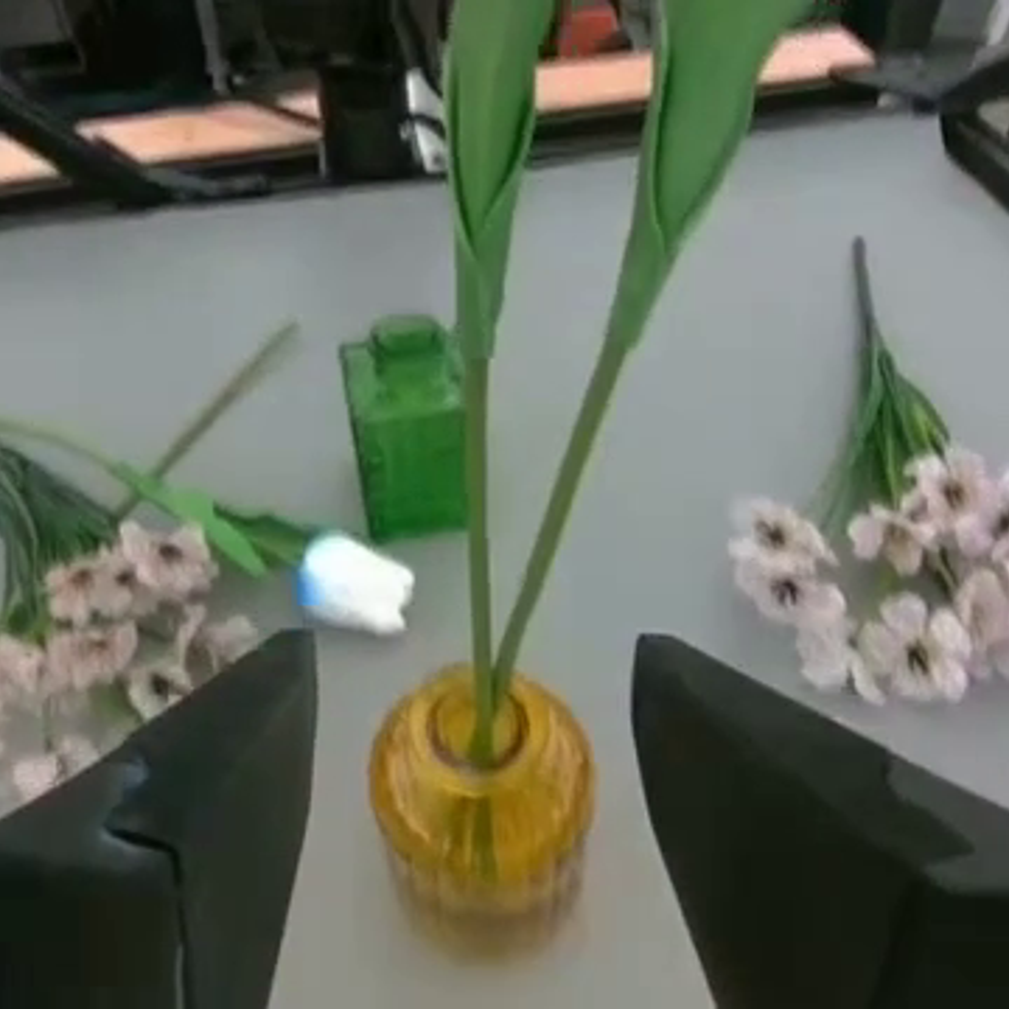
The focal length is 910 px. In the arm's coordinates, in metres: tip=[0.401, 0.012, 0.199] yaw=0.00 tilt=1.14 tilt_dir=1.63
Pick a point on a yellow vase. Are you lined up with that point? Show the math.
Yellow vase: at (475, 800)
Spot straight below the gripper: below the picture
Offset right in the picture ≈ -0.008 m
Offset up in the picture ≈ 0.039 m
Picture right, in the arm's axes = (cos(yaw), sin(yaw)) = (cos(0.00), sin(0.00)) = (1.000, 0.000)
Picture up, in the arm's axes = (-sin(yaw), cos(yaw)) = (0.000, 1.000)
Move = offset right × picture right + offset up × picture up = -0.008 × (1.000, 0.000) + 0.039 × (0.000, 1.000) = (-0.008, 0.039) m
Goal = tip + move = (0.401, 0.012) + (-0.008, 0.039) = (0.393, 0.051) m
Length of the move = √((-0.008)² + 0.039²) = 0.040 m
Lined up (within 0.02 m)? 0.040 ≥ 0.02, so no
